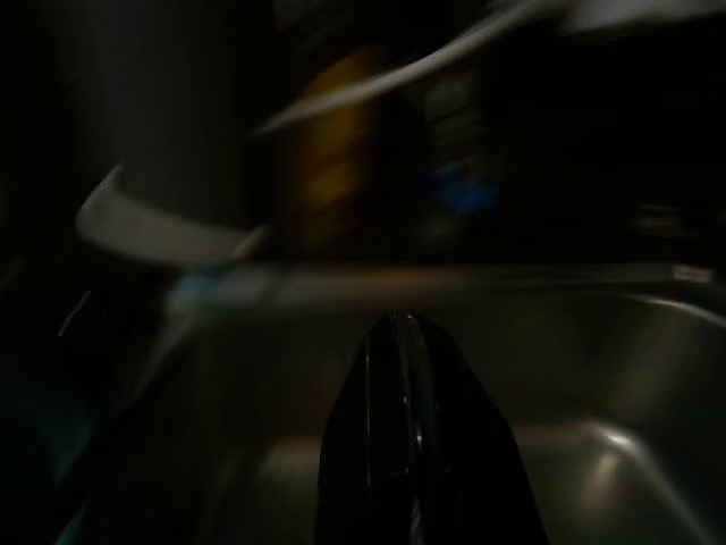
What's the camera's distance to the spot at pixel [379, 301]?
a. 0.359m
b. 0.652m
a
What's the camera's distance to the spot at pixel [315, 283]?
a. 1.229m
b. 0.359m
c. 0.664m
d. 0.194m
b
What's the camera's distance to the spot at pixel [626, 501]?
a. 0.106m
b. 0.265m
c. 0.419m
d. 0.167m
c
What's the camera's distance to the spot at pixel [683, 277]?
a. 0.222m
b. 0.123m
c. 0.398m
c
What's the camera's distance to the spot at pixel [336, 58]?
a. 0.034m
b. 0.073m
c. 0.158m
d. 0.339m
d
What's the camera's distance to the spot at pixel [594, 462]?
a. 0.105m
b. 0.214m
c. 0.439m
c
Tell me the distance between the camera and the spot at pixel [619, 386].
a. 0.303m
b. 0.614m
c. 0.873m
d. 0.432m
d
